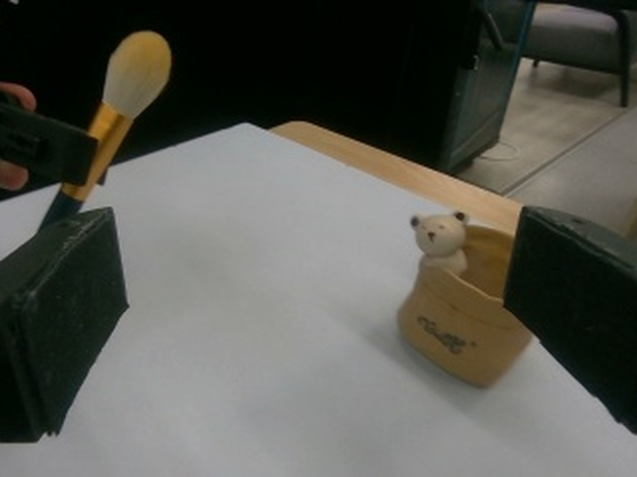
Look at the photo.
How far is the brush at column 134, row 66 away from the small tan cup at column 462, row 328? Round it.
roughly 22 cm
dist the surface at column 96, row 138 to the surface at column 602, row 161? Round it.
roughly 255 cm
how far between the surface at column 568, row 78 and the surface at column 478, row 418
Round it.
roughly 386 cm
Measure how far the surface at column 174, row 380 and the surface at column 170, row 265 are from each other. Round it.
roughly 12 cm
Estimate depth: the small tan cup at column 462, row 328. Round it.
roughly 26 cm
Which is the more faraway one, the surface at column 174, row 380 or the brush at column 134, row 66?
the surface at column 174, row 380
